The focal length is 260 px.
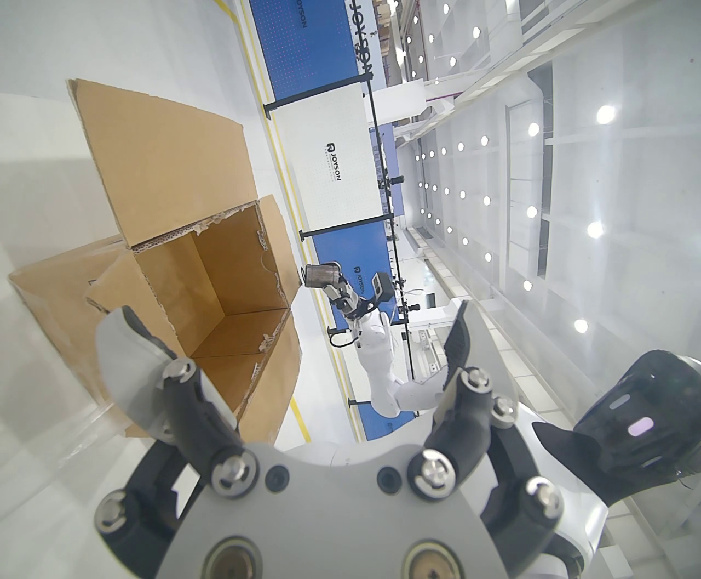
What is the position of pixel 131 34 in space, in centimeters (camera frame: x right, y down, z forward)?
(-96.6, -123.2, 110.5)

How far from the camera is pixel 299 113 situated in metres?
2.713

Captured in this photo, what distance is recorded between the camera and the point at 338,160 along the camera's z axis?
284.6 centimetres

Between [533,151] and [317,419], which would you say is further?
[533,151]

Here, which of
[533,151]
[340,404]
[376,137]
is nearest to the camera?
[376,137]

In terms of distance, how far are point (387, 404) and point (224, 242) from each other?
0.654m

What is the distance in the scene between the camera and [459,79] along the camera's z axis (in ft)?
17.441

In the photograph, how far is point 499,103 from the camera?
5381 mm

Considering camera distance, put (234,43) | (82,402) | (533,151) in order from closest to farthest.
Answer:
(82,402) → (234,43) → (533,151)

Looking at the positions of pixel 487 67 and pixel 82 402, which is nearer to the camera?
pixel 82 402

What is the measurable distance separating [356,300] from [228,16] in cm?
312.2

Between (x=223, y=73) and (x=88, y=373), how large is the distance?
2565mm

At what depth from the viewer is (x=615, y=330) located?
3.962 meters

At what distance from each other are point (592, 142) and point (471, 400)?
599.1cm

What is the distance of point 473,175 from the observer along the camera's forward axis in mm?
6698

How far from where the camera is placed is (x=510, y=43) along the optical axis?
13.670 feet

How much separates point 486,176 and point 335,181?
5.165 metres

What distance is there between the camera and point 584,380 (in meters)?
4.533

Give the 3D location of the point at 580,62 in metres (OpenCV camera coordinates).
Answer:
(3.863, -3.636, 3.622)

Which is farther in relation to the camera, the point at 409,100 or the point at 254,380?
the point at 409,100

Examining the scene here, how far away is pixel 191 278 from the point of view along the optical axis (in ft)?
1.603

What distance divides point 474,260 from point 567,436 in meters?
7.803

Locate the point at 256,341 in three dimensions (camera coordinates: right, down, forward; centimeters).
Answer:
(-14.1, 8.4, 47.0)
